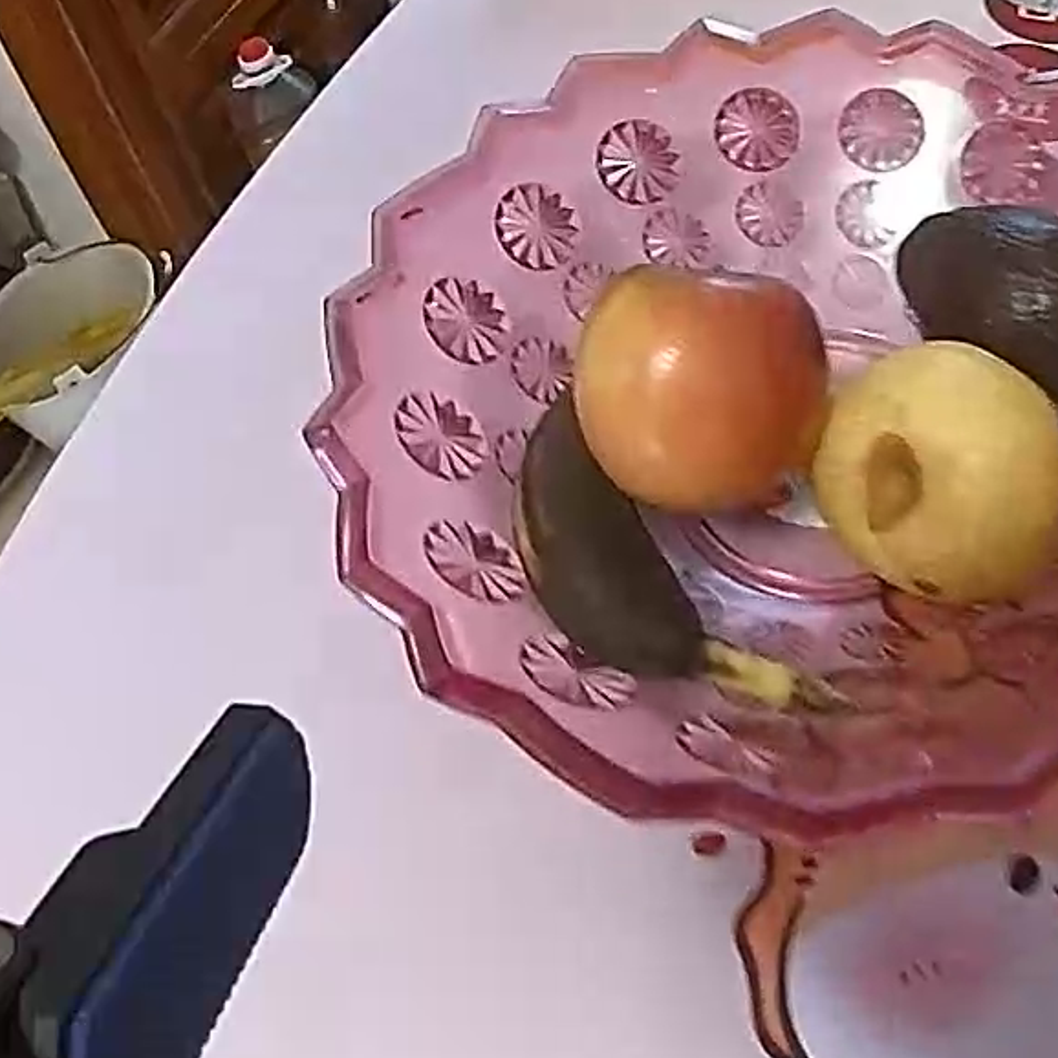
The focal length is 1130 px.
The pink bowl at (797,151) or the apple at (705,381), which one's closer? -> The apple
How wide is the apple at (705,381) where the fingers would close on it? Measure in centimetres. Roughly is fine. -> About 6 centimetres
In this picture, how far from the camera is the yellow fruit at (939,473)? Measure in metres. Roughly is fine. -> About 0.27 metres
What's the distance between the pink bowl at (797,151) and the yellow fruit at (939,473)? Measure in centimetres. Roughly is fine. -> About 15 centimetres
